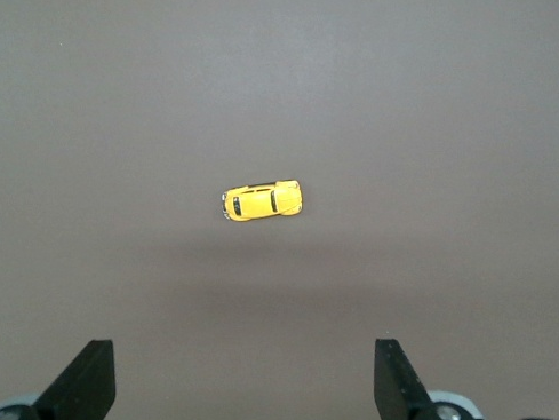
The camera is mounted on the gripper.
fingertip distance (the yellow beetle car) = 43.1 centimetres
